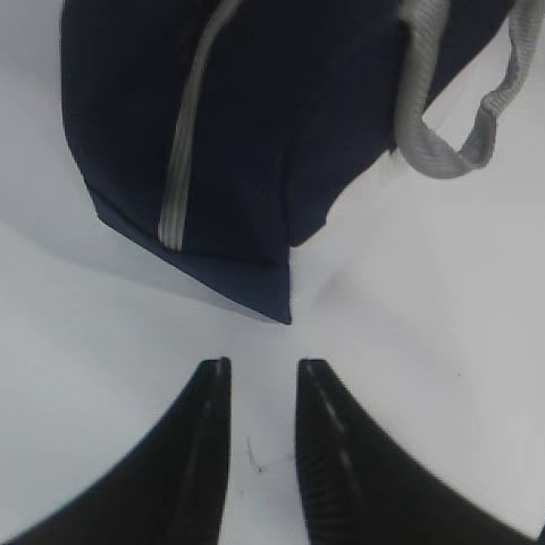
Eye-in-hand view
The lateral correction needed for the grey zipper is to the left.
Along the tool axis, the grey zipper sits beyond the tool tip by 17.6 cm.
